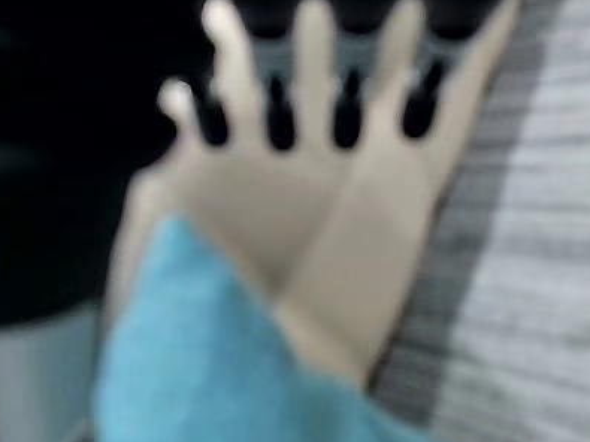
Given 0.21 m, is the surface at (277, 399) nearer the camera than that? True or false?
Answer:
true
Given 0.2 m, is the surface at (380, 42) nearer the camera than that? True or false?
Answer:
true
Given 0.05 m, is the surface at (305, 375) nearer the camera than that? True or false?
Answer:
false
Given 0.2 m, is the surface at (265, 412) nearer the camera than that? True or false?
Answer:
true
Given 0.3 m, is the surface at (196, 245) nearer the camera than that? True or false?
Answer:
true
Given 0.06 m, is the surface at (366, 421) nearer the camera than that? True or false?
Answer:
false
